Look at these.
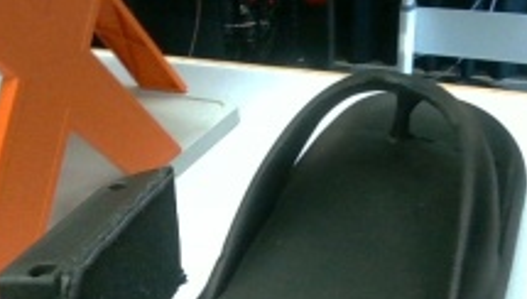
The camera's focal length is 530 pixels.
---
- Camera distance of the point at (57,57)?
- 8.7 inches
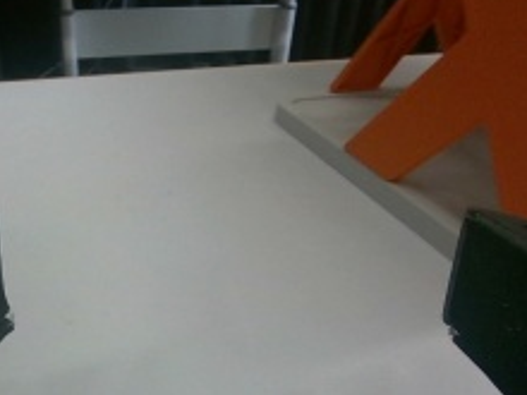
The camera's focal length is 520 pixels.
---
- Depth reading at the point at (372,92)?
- 15.0 inches
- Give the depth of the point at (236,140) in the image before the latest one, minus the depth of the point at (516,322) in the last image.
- 10.2 inches
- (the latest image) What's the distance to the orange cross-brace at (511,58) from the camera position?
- 7.8 inches
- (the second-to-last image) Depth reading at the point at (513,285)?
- 8.2 inches
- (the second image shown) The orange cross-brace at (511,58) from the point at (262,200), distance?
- 4.6 inches
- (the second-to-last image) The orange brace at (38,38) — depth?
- 8.3 inches
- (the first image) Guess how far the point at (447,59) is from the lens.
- 77.9 inches
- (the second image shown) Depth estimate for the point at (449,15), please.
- 15.1 inches
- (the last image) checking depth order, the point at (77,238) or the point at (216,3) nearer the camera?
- The point at (77,238)
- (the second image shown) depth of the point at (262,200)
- 10.2 inches
